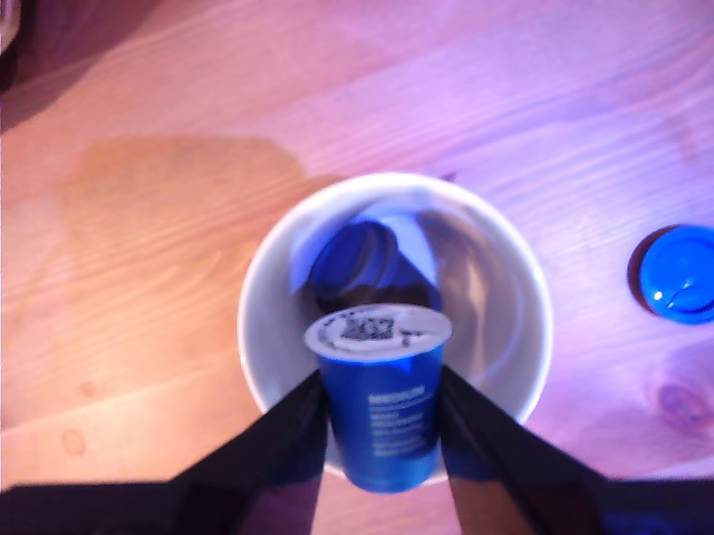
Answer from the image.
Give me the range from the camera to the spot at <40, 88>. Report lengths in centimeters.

21.7 centimeters

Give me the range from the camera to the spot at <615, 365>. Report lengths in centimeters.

20.3 centimeters

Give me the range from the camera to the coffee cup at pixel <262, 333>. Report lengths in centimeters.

14.1 centimeters

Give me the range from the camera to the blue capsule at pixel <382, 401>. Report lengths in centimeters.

10.5 centimeters

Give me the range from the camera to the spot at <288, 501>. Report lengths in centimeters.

9.5 centimeters

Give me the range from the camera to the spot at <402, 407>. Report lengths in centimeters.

10.6 centimeters

